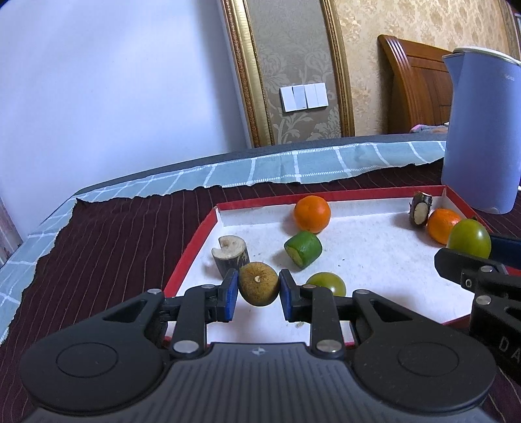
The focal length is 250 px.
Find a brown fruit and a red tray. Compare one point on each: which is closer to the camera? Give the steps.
Brown fruit: at (259, 284), depth ≈ 13.6 cm
Red tray: at (208, 228), depth ≈ 28.4 cm
Compare the depths: 13.6 < 28.4
Closer to the camera: brown fruit
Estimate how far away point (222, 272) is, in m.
0.234
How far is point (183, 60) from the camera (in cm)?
70.9
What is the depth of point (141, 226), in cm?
36.7
